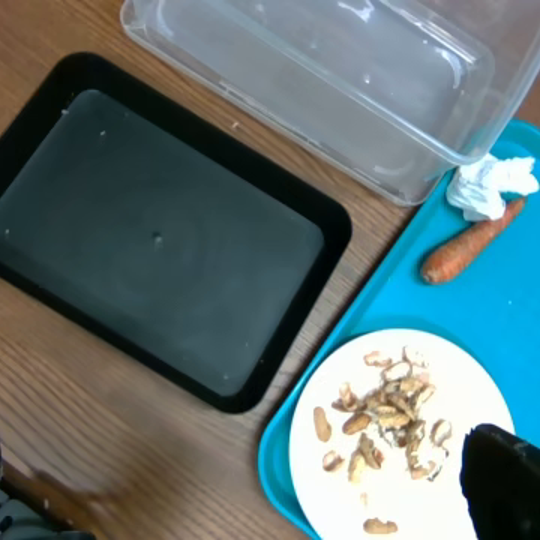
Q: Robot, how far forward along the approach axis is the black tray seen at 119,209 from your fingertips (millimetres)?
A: 310
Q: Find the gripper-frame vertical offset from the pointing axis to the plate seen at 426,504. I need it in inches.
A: 10 down
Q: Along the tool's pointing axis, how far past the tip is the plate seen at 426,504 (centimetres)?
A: 19
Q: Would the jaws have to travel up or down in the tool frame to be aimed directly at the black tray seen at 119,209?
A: down
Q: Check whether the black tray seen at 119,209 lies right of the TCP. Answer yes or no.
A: no
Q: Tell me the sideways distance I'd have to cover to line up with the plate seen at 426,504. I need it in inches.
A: 6 right
